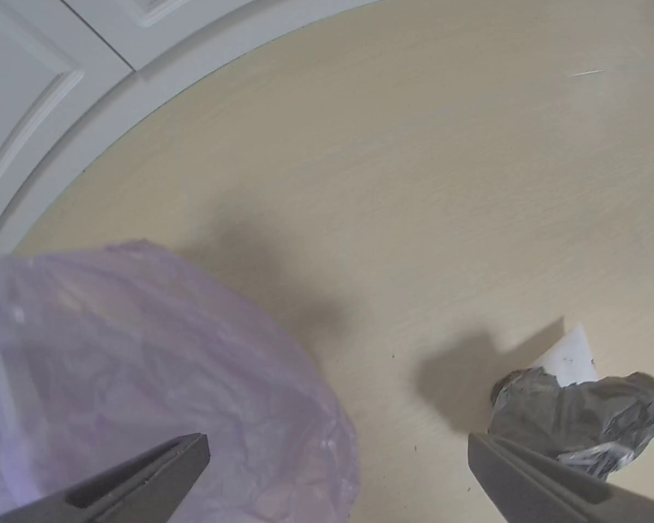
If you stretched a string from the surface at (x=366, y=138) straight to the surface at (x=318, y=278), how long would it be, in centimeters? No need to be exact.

Around 17cm.

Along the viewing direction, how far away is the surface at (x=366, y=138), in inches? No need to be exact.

The depth is 12in.

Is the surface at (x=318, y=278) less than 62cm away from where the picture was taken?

yep

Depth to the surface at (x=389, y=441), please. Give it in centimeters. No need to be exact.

I'd say 24cm.

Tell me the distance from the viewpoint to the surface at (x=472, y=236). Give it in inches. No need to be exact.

10in.

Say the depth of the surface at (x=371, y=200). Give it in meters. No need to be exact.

Around 0.29m.

